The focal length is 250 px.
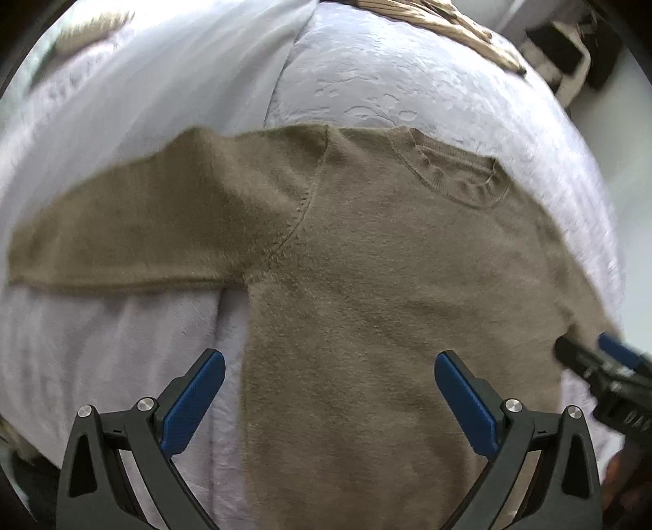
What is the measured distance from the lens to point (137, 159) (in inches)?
7.04

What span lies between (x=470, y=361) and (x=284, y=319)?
0.18 meters

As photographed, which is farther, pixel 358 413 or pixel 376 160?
pixel 376 160

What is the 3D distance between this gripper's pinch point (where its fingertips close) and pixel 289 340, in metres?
0.07

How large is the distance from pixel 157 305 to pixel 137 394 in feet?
0.28

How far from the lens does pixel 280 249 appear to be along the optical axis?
0.21 metres

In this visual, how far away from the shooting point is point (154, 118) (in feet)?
0.64

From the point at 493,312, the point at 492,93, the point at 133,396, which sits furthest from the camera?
the point at 492,93

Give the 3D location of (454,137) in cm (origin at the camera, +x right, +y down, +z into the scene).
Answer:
(17.8, -19.6, 28.2)

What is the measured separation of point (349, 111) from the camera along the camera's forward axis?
26.4cm

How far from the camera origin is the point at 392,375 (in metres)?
0.20

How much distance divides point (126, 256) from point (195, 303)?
0.08m

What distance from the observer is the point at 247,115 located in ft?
0.75

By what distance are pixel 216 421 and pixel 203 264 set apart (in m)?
0.13

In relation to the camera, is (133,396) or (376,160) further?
(376,160)

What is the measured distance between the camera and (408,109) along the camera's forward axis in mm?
280

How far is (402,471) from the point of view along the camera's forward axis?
6.66 inches

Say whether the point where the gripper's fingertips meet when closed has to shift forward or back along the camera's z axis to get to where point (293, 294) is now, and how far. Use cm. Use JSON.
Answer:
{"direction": "forward", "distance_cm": 7.2}

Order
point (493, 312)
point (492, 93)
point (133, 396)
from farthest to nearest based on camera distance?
point (492, 93) > point (493, 312) > point (133, 396)

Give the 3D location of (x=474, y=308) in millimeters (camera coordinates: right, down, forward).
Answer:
(150, 33, 227)

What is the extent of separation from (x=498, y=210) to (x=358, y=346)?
9.97 inches

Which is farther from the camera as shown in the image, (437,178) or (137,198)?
(437,178)

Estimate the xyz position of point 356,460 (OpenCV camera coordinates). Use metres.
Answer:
(0.024, 0.155, 0.169)

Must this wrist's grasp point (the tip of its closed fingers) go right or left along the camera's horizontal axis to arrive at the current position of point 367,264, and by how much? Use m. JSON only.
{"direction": "right", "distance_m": 0.035}

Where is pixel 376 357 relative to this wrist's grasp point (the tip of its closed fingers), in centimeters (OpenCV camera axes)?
(4.0, 3.3, 6.8)

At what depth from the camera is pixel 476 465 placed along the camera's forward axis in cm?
17.7

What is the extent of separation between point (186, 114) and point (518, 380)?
486mm
